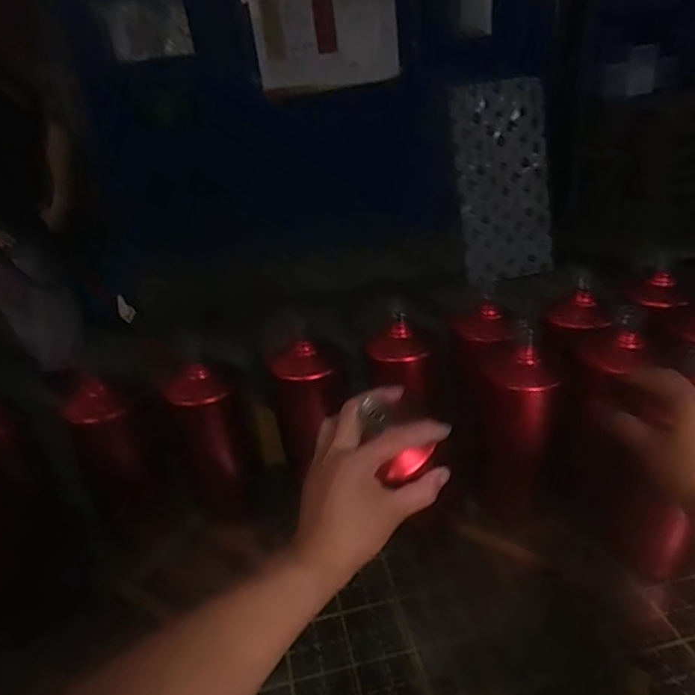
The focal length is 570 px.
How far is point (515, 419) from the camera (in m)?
0.53
